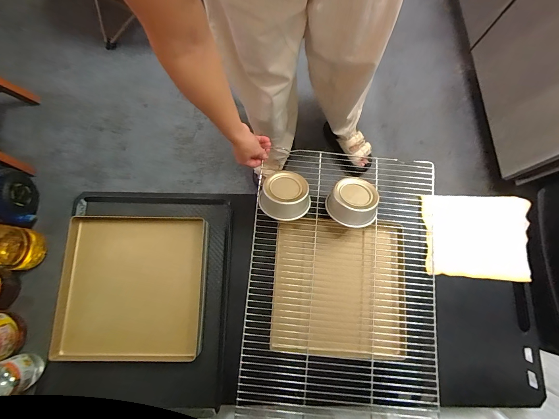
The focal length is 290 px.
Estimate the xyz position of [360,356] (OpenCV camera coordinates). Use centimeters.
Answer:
(16.7, 30.5, 59.6)

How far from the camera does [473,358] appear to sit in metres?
0.676

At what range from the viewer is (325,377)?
58.0 centimetres

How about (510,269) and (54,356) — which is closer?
(54,356)

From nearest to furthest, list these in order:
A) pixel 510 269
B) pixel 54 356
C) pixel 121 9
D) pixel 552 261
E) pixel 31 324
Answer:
pixel 54 356
pixel 510 269
pixel 552 261
pixel 31 324
pixel 121 9

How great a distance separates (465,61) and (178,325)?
154.3 cm

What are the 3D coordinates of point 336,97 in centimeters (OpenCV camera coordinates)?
(17.4, -34.4, 88.1)

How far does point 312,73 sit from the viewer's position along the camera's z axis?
34.95 inches

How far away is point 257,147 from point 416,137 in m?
0.870

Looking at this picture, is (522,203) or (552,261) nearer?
(522,203)

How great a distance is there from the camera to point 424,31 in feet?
4.426

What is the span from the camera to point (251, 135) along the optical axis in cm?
57.8

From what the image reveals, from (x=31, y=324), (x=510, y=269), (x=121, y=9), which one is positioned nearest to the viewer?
(x=510, y=269)

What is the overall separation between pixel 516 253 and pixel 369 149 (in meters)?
0.596

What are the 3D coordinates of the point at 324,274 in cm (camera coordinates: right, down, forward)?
(10.0, 14.5, 64.4)

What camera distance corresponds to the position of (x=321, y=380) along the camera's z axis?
0.579m

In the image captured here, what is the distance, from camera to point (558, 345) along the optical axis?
83.6cm

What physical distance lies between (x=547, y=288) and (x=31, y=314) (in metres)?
1.785

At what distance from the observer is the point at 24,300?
3.635 ft

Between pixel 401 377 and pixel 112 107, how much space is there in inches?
58.06

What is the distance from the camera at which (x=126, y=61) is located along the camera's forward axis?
1299mm

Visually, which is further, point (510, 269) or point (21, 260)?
point (21, 260)

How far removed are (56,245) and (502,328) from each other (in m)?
1.569
